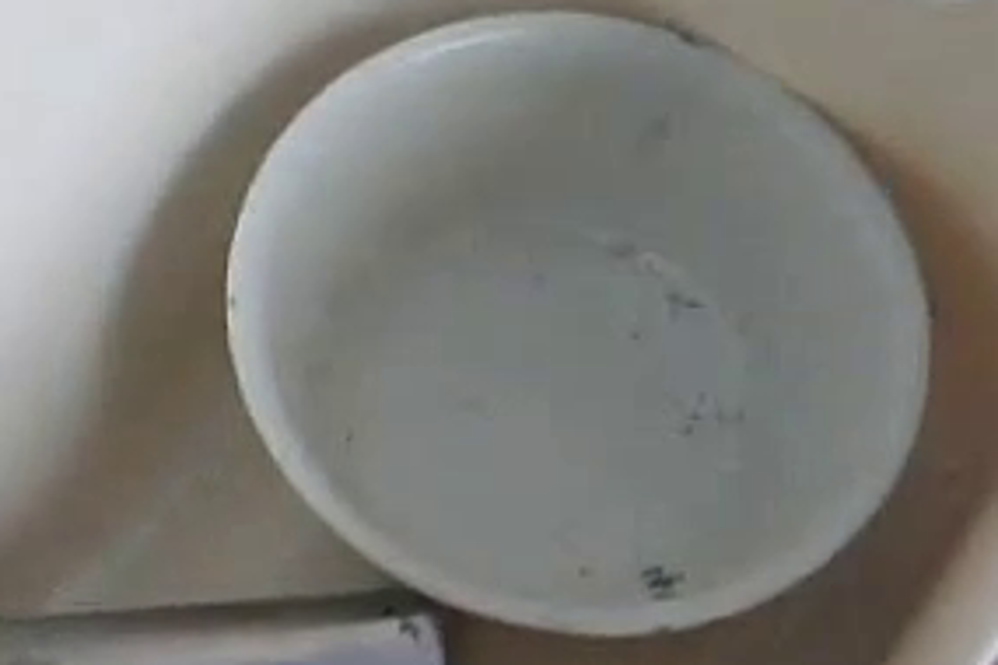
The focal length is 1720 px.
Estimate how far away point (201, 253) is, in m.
0.347
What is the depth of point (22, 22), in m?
0.269
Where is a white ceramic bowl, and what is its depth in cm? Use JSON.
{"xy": [583, 309], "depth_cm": 36.2}
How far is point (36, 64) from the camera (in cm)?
27.7
